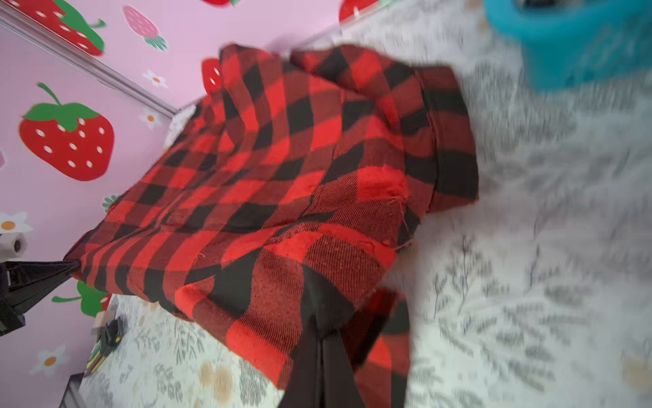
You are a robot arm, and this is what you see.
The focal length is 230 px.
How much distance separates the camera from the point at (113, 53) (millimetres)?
571

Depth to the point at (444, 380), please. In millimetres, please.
182

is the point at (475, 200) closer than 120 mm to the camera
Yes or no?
No.

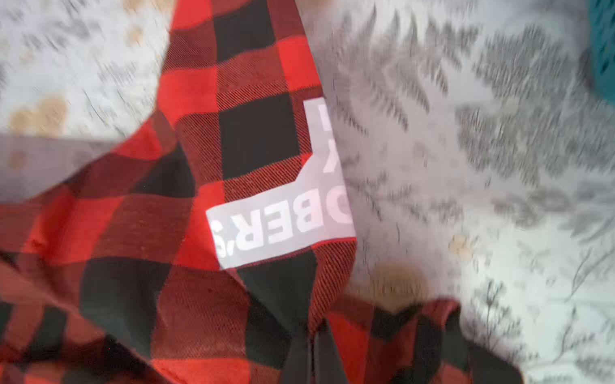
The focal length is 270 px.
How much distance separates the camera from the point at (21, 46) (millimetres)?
297

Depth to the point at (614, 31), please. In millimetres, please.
148

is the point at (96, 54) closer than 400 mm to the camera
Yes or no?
Yes.

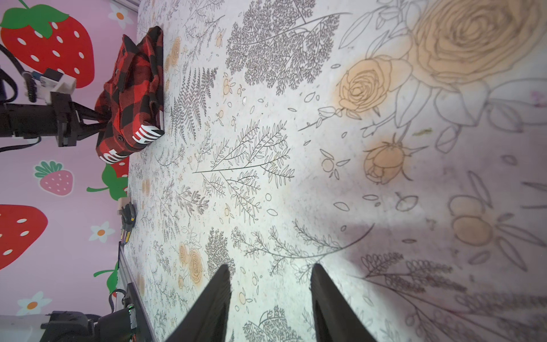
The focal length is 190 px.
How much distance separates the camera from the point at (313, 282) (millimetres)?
89

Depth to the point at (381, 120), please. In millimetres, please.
95

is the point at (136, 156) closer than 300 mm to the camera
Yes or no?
No.

